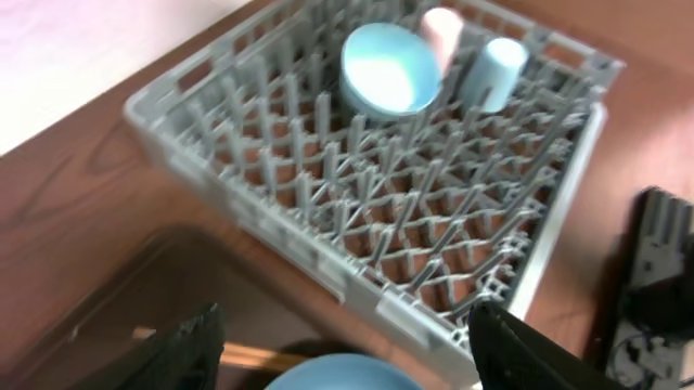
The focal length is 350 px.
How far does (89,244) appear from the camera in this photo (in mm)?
406

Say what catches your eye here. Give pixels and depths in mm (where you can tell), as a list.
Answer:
- dark blue plate (342, 373): 331 mm
- grey rack (324, 234)
- pale blue bowl (387, 70): 431 mm
- wooden chopstick (255, 352): 358 mm

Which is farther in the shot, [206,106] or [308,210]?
[206,106]

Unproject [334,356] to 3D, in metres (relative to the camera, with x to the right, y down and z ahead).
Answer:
(-0.014, 0.148, 0.322)

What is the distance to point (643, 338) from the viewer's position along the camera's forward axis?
14.94 inches

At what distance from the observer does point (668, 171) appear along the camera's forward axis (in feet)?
1.765

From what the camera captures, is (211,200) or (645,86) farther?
(645,86)

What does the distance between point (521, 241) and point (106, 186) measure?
52.6cm

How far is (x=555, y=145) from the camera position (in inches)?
20.17

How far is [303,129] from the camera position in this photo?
0.509 m

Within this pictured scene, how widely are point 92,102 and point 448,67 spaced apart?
53.6 cm

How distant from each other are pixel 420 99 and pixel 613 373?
0.361 meters

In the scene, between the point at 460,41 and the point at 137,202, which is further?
the point at 460,41

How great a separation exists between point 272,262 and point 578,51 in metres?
0.529

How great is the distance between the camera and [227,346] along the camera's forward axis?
0.359m

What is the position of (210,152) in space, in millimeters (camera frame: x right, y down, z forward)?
(-185, -58, 468)

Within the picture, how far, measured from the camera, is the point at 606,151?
0.548 meters

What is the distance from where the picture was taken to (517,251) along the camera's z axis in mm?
425
